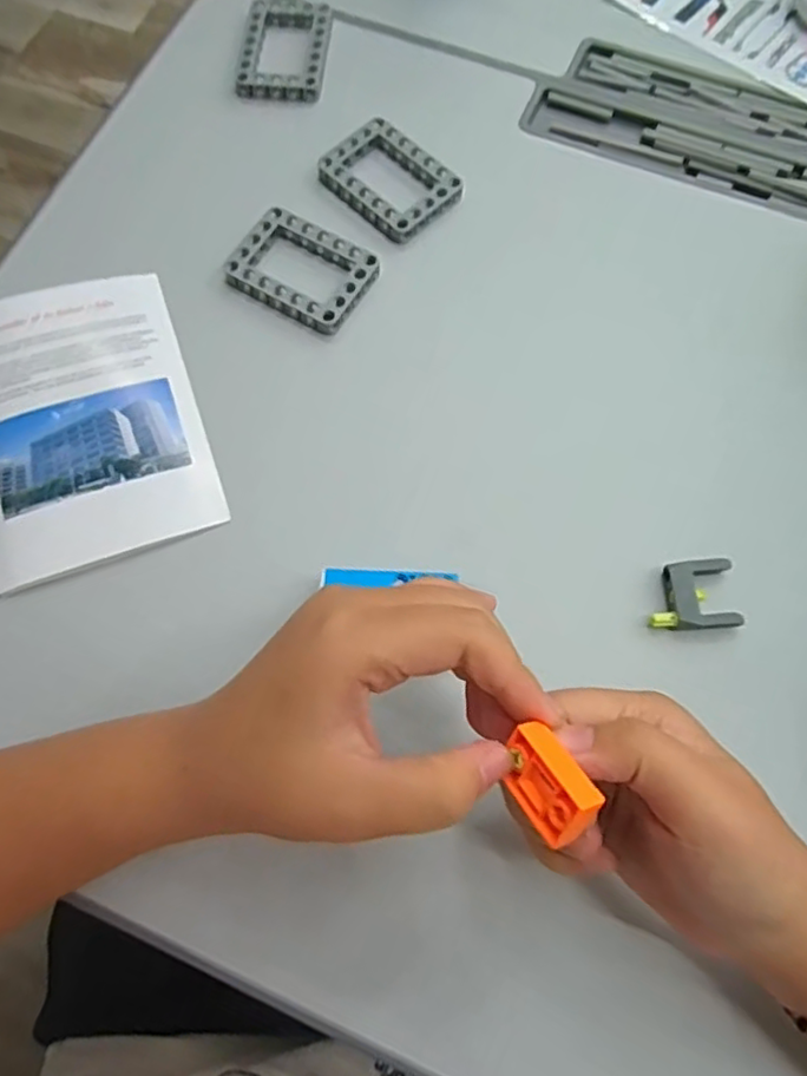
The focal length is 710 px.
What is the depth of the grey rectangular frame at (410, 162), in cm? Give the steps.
Edges: (341, 140), (436, 217)
Physical size ≈ 6.8 cm
Apparent size = √((436 − 341)² + (217 − 140)²) = 122 px
Distance = focal length × physical size ÷ apparent size = 710 × 6.8 ÷ 122 = 39.6 cm
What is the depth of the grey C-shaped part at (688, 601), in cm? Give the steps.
Edges: (663, 568), (743, 624)
Physical size ≈ 4.3 cm
Apparent size = √((743 − 663)² + (624 − 568)²) = 98 px
Distance = focal length × physical size ÷ apparent size = 710 × 4.3 ÷ 98 = 31.2 cm
